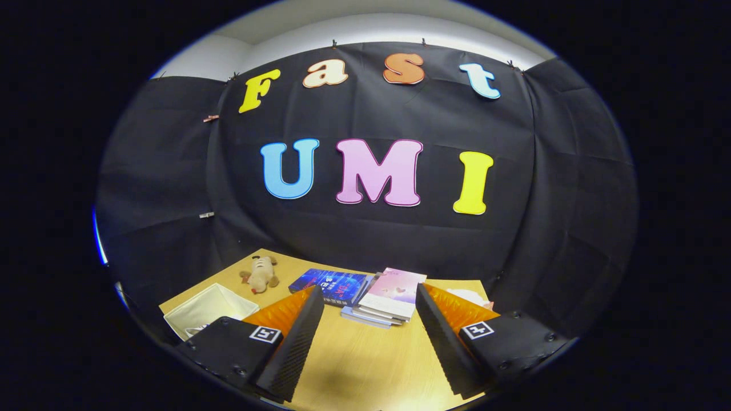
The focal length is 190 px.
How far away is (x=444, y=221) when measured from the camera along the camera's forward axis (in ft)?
2.536

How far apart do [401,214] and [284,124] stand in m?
0.779

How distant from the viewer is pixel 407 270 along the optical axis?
2.799 feet

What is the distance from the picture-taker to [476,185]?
0.715m

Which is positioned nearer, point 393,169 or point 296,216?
point 393,169

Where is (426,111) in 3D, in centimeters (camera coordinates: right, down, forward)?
(24.5, -50.7, 67.5)

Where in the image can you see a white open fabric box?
(209, 309)

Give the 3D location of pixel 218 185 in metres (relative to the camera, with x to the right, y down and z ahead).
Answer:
(-1.008, -0.210, 0.929)

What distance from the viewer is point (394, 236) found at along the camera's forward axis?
0.825 metres

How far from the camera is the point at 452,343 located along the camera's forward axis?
6.2 centimetres

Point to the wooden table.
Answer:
(365,366)

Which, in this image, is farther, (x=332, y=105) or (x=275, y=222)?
(x=275, y=222)

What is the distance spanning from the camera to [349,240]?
870mm

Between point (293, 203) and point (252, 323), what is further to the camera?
point (293, 203)

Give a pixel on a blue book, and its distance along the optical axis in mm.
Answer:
[331, 284], 604 mm

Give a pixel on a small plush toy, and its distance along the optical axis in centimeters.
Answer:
(261, 274), 63.5 centimeters

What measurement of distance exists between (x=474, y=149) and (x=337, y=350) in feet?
3.175

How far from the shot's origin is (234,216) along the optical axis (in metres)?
0.995

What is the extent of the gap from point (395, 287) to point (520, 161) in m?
0.837

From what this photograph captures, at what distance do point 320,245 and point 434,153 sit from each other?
725mm

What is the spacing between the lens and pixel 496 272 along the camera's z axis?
779mm
